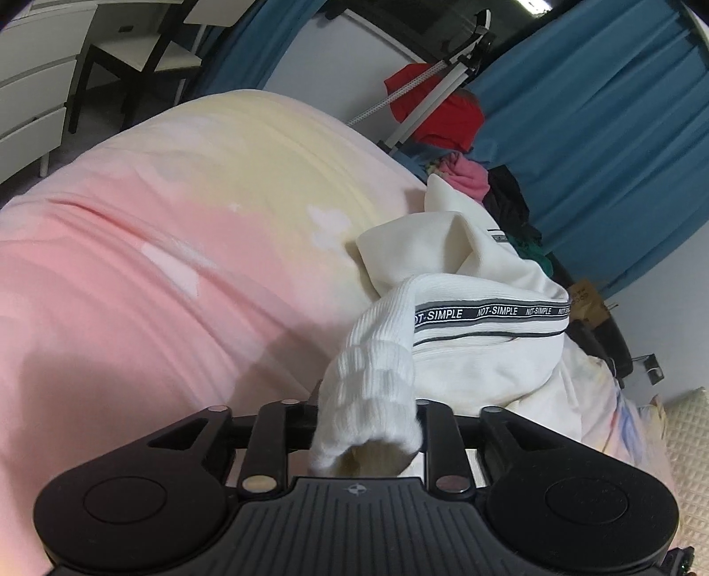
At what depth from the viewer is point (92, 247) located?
0.175 meters

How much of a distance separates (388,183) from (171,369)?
417mm

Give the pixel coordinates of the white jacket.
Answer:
(479,355)

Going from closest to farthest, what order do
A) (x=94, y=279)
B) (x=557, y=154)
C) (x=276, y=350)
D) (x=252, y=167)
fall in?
(x=94, y=279), (x=276, y=350), (x=252, y=167), (x=557, y=154)

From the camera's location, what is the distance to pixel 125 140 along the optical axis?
24.7 cm

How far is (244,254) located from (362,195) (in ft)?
0.715

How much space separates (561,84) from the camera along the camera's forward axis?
109.5cm

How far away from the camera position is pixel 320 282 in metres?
0.298

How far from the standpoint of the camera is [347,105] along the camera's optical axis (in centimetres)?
148.3

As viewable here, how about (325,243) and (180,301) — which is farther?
(325,243)

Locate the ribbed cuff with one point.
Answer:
(372, 403)

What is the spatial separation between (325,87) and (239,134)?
1.444 m

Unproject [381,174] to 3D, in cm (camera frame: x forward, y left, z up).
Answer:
(48.6, -3.7, 20.8)

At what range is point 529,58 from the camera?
3.468 ft

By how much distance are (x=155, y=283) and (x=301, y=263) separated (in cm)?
13.4

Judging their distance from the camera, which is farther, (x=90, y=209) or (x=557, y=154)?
(x=557, y=154)

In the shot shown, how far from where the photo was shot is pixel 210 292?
0.222 m

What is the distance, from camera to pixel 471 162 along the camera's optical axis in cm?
134.4

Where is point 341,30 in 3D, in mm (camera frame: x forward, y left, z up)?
(1221, 83, 1396)
